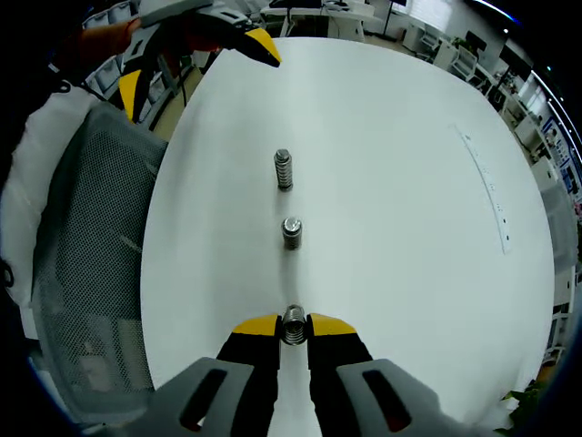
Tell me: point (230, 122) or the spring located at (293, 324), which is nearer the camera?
the spring located at (293, 324)
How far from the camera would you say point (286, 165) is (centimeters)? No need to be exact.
17cm
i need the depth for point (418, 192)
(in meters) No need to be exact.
0.21m
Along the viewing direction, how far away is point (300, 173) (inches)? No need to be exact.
9in
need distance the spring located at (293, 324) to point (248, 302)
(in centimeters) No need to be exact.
8cm
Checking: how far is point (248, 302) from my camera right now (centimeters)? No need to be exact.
17cm
